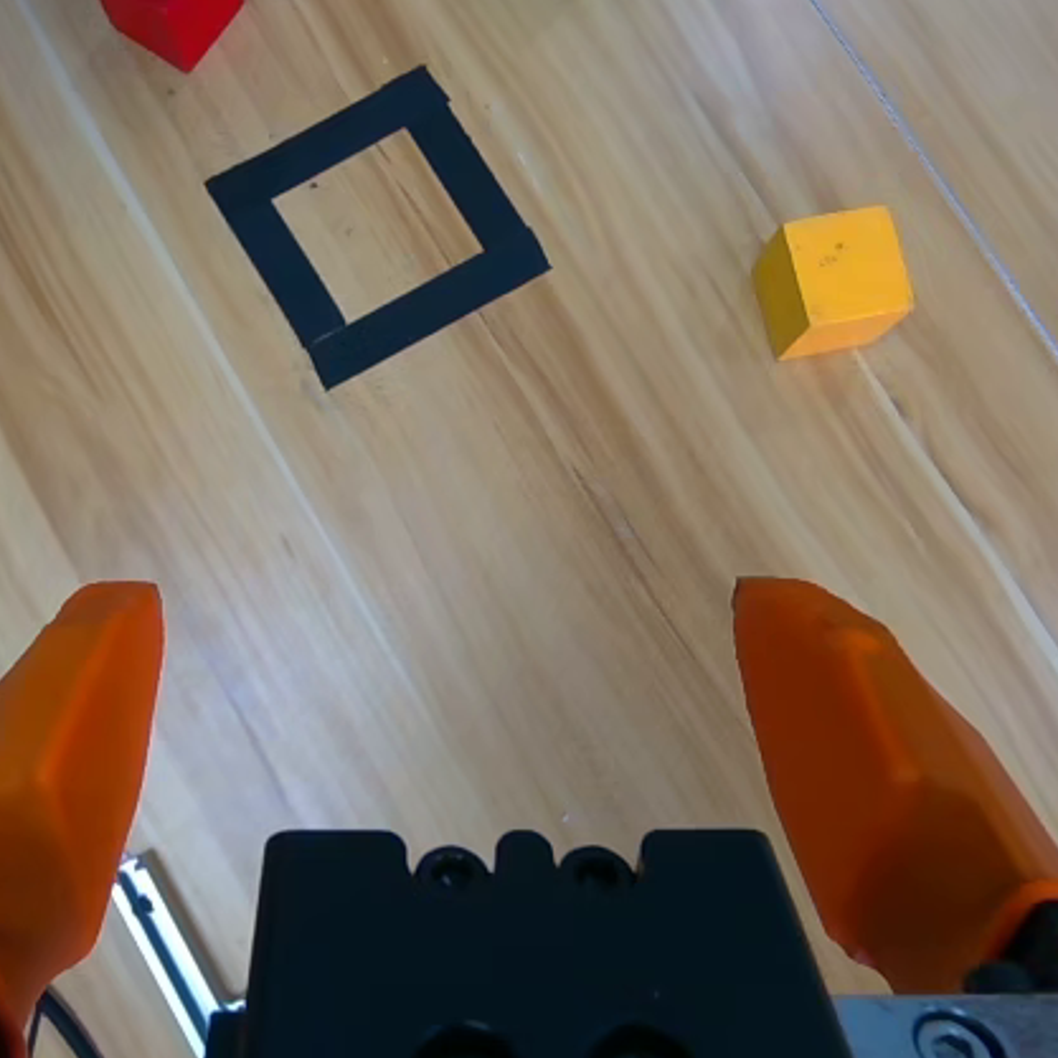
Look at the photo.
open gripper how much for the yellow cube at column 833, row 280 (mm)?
54 mm
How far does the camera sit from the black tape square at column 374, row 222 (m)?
0.40 m
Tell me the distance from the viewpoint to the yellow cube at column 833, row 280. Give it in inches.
14 in
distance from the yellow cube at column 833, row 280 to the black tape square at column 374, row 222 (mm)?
176 mm
